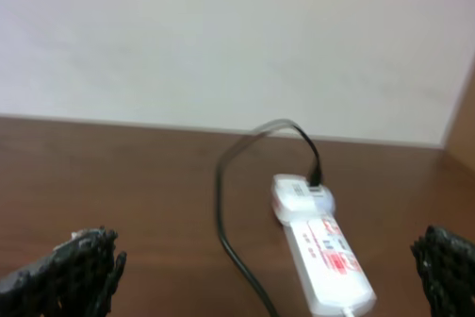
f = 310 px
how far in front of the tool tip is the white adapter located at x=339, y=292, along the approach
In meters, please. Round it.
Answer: About 0.13 m.
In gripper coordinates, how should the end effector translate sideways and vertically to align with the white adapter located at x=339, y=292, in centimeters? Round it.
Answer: Go 7 cm to the right and 17 cm down.
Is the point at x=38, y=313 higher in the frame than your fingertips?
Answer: No.
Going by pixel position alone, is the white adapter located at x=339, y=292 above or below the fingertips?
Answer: The white adapter located at x=339, y=292 appears below the fingertips in the picture.
